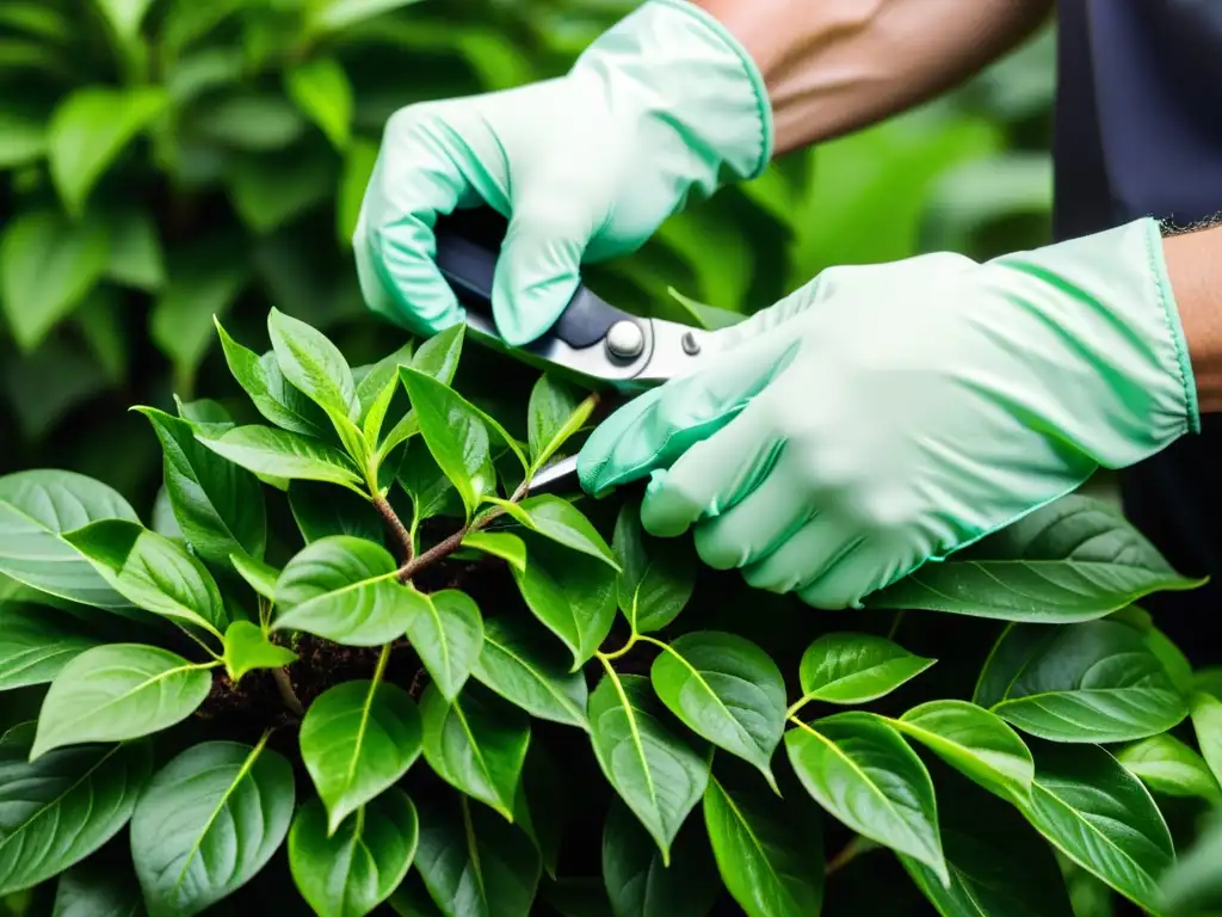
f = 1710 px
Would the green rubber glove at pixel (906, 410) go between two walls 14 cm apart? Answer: yes
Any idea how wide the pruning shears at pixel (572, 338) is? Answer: 6.7 cm
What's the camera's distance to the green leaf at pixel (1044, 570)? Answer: 52.4 cm
